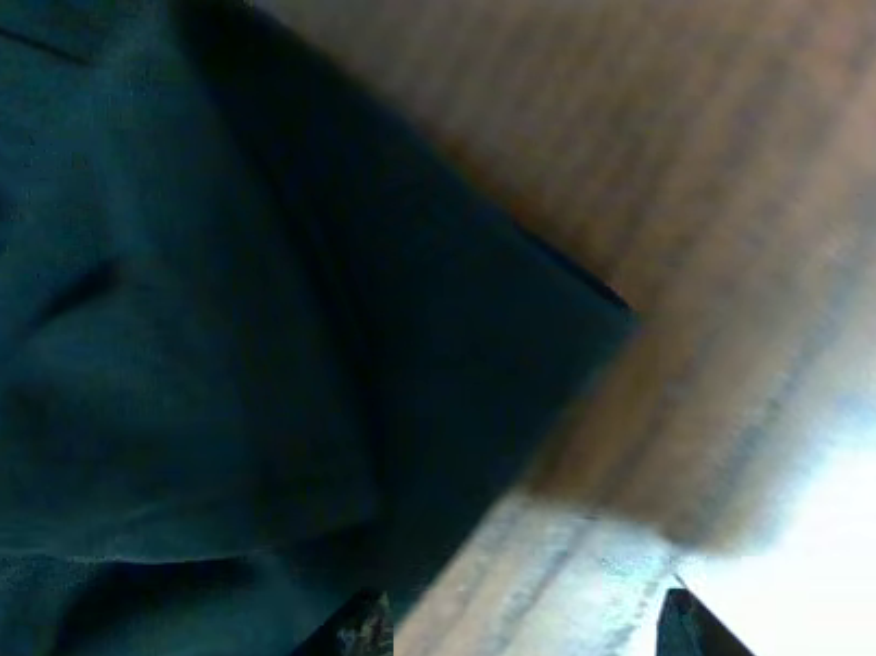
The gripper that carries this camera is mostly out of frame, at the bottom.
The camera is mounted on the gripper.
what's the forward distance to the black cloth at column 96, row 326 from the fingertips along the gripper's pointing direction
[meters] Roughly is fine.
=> Something like 0.03 m.
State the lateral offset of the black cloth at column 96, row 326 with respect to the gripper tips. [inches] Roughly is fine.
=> Probably 3 in left.
